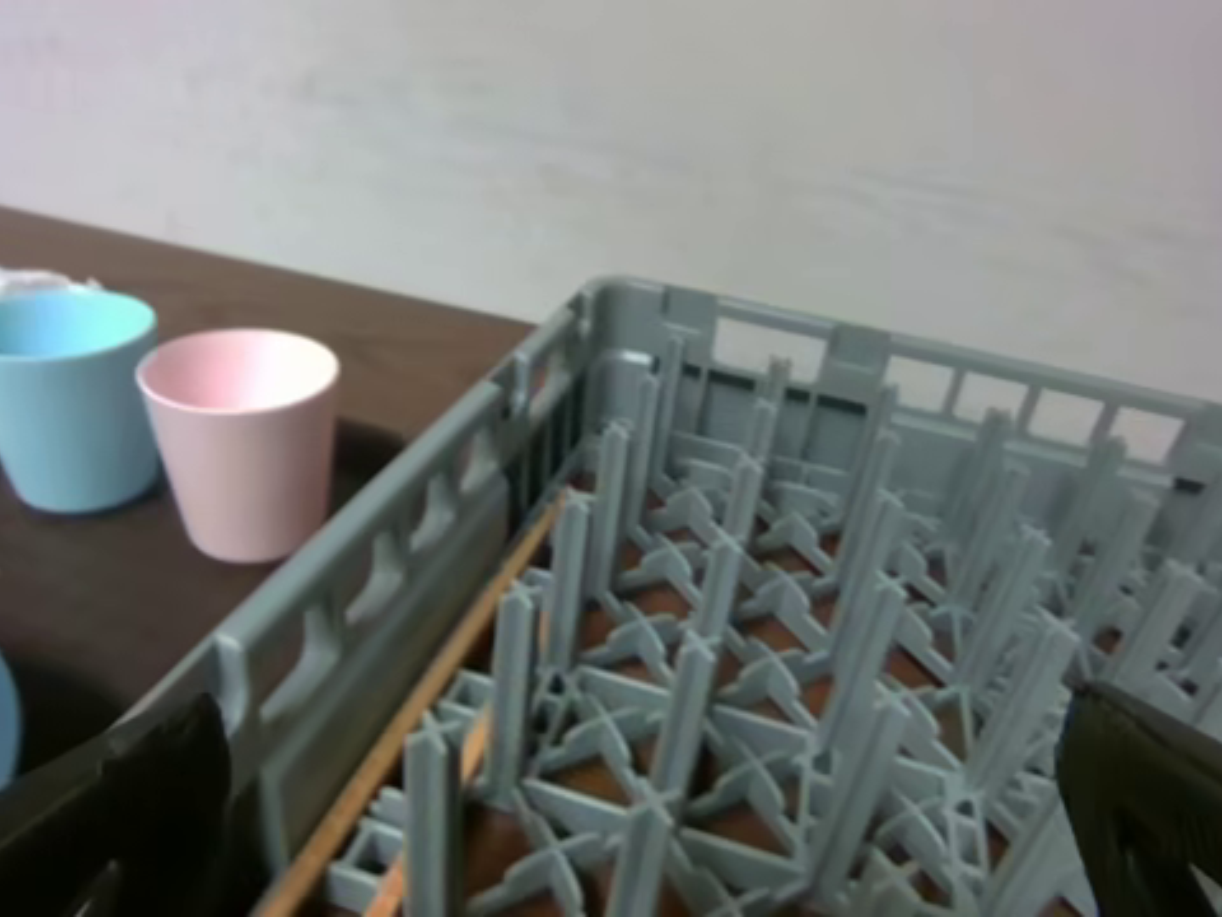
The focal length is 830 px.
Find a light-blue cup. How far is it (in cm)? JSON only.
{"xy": [72, 332], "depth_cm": 37.9}
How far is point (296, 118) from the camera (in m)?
0.622
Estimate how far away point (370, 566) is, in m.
0.268
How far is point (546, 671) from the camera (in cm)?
31.2
